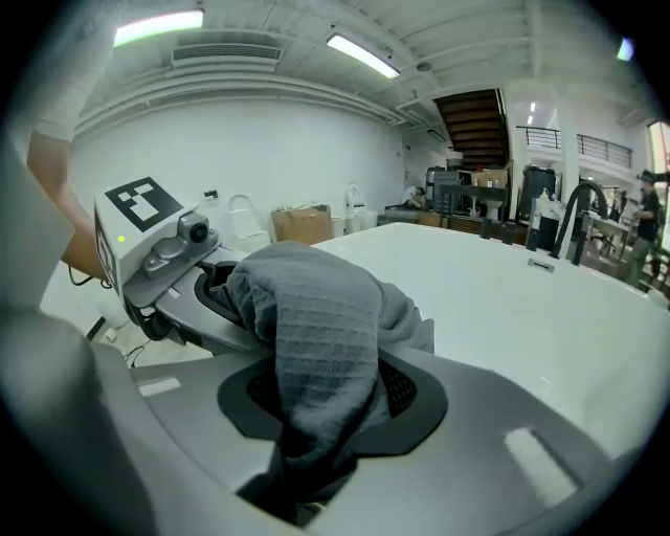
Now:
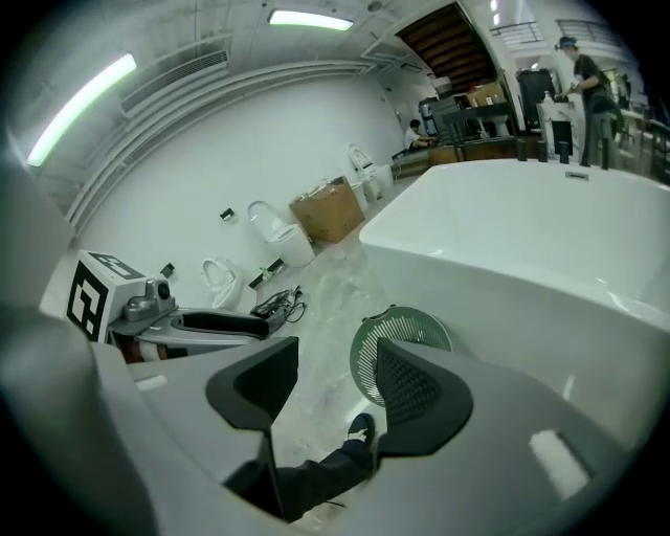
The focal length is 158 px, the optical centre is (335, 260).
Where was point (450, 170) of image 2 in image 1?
[408, 230]
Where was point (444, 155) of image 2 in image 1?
[430, 220]
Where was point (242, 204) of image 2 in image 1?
[228, 191]
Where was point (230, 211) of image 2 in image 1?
[215, 194]
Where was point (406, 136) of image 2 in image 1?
[405, 193]
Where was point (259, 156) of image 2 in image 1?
[264, 156]
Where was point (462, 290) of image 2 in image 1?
hidden
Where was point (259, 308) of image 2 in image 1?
hidden
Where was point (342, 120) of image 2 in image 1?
[354, 158]
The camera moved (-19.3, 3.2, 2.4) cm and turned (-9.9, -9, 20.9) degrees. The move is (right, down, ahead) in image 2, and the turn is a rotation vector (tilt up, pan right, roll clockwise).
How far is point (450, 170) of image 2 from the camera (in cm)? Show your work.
Match in image 1: (408, 230)
Lens distortion: too large to triangulate
Depth: about 62.5 cm
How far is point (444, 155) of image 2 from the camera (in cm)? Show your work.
Match in image 1: (430, 220)
Lens distortion: too large to triangulate
Depth: about 214.8 cm
